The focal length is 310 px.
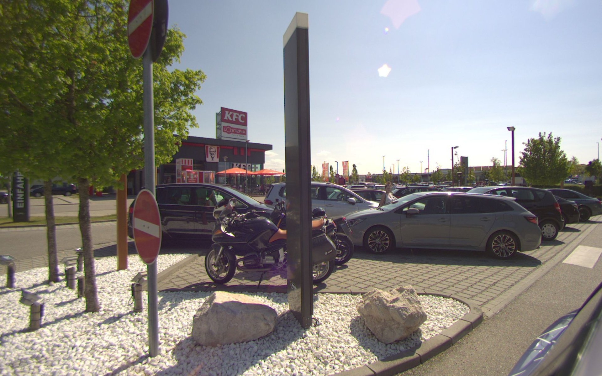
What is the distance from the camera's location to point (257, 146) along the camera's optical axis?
41356 mm

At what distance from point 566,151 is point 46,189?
2936 cm

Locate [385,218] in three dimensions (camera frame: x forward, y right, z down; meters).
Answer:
(7.07, 2.01, 0.74)

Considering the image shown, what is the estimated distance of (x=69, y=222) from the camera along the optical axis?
1245 centimetres

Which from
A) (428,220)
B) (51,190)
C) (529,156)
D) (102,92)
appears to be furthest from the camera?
(529,156)

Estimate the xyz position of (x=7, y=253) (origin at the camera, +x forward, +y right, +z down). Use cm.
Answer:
(700, -651, 149)

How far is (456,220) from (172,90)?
632 cm

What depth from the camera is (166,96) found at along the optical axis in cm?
329

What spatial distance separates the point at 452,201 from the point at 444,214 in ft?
1.21

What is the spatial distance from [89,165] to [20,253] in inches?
225

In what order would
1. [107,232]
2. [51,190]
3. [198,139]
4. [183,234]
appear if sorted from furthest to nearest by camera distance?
[198,139] → [107,232] → [183,234] → [51,190]

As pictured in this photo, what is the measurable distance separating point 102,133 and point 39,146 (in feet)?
1.67

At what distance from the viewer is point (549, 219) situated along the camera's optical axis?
9.32 m

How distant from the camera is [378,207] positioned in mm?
8449

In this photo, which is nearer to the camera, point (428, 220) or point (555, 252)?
point (428, 220)

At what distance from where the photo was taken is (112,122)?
301 cm

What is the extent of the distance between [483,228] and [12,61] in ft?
26.1

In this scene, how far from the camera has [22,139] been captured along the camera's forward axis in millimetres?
3538

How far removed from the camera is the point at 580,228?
11573 millimetres

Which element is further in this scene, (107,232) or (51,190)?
(107,232)

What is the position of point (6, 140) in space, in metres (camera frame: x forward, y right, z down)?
(2.92, -2.72, -0.40)

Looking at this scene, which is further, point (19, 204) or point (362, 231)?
point (19, 204)

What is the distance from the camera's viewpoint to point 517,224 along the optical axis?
6.84m
